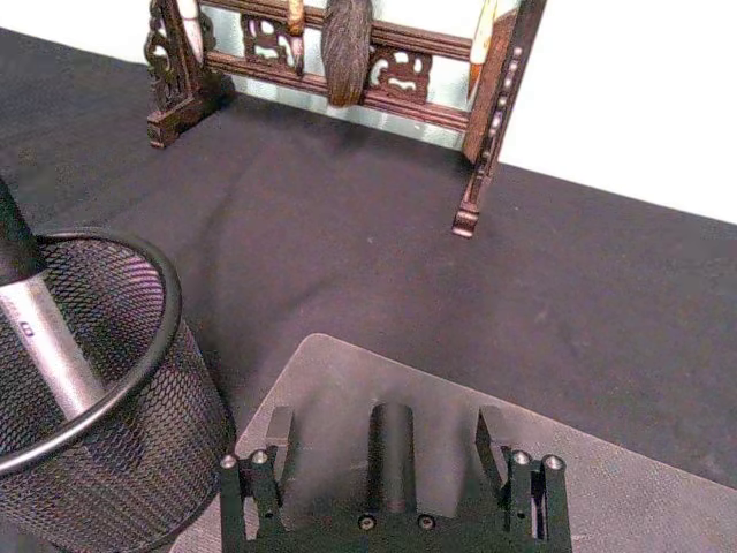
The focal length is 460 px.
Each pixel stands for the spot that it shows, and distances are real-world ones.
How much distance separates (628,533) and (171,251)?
28.3 centimetres

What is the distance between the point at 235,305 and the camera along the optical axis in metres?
0.261

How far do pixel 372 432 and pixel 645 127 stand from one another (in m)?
0.277

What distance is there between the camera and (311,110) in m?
0.410

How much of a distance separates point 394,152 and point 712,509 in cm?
29.7

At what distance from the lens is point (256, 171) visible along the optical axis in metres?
0.349

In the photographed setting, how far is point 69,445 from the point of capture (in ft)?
0.370

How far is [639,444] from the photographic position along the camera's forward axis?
213mm

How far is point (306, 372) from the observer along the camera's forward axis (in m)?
0.233

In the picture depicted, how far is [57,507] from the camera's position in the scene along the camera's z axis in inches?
5.09

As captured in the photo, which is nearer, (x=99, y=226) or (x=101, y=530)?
(x=101, y=530)

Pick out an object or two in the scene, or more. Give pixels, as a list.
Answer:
- dark water-based marker (389, 460)

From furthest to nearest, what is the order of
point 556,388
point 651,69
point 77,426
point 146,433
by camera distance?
point 651,69 → point 556,388 → point 146,433 → point 77,426

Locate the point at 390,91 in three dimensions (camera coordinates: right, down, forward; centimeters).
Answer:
(1.7, -12.7, 31.0)

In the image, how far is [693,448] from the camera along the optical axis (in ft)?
0.698

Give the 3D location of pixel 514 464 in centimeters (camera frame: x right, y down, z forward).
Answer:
(4.5, 5.7, 13.7)

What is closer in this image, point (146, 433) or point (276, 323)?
point (146, 433)

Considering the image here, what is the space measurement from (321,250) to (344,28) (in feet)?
0.435
